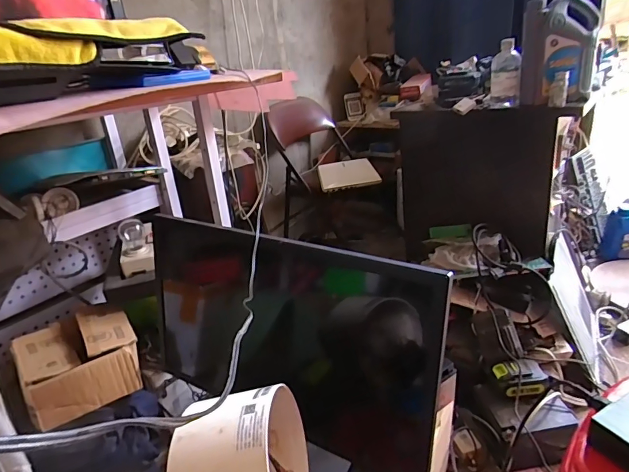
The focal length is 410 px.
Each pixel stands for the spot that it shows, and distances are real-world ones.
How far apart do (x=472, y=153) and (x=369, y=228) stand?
92.6 cm

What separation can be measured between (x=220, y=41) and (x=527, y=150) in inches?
48.00

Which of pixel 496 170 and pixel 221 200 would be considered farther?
pixel 496 170

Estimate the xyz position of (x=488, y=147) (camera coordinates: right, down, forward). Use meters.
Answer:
(0.550, -0.279, 1.282)

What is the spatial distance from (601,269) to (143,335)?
1.76m

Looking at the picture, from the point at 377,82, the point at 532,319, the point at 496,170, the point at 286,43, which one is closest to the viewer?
the point at 532,319

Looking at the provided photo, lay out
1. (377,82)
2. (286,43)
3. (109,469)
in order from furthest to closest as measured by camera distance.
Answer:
1. (377,82)
2. (286,43)
3. (109,469)

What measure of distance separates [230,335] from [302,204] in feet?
3.27

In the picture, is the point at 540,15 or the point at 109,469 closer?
the point at 109,469

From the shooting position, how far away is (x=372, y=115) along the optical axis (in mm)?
2241

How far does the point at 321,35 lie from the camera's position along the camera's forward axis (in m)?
2.15

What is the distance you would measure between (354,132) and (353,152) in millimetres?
115

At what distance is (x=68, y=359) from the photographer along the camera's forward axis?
0.86 m

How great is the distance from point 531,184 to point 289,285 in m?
1.03

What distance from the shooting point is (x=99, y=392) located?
81.9 centimetres

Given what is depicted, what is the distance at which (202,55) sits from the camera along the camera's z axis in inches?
39.80

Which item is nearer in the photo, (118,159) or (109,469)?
(109,469)

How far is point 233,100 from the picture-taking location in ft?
3.15

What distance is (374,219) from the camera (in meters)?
2.17

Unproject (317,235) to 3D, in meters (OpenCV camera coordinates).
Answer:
(0.018, -0.002, 2.147)

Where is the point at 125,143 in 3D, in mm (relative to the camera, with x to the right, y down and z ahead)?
(-640, -314, 1398)

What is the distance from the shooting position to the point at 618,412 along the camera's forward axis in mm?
530

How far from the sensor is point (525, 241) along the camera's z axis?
124.4cm
